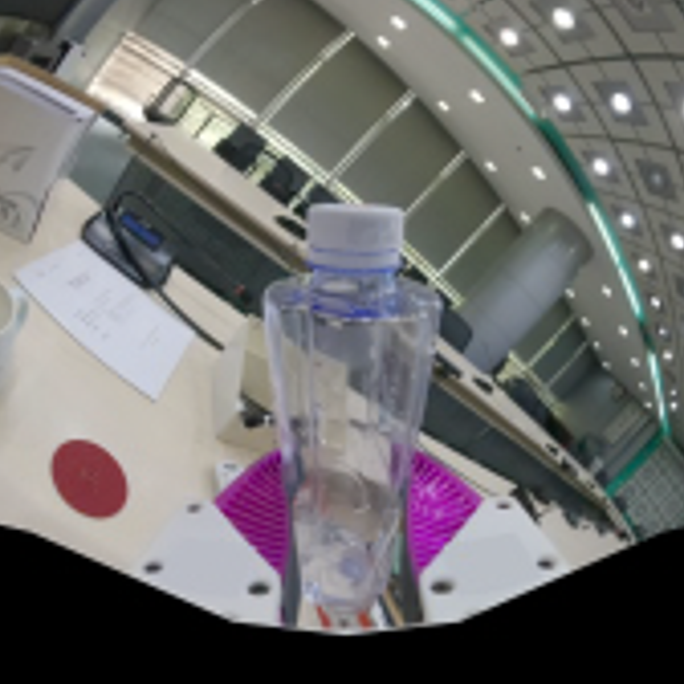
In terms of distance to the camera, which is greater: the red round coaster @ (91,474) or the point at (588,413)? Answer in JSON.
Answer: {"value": "point at (588,413)"}
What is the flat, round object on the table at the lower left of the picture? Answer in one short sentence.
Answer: It is a dark red disc that looks like a coaster.
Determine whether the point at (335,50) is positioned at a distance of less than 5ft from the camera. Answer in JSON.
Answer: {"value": false}
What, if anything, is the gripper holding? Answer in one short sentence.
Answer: The gripper is holding a clear plastic bottle with a white cap.
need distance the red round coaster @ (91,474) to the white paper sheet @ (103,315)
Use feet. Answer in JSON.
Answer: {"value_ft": 0.9}
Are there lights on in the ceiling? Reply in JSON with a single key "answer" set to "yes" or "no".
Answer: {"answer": "yes"}
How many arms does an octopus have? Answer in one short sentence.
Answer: An octopus has eight arms.
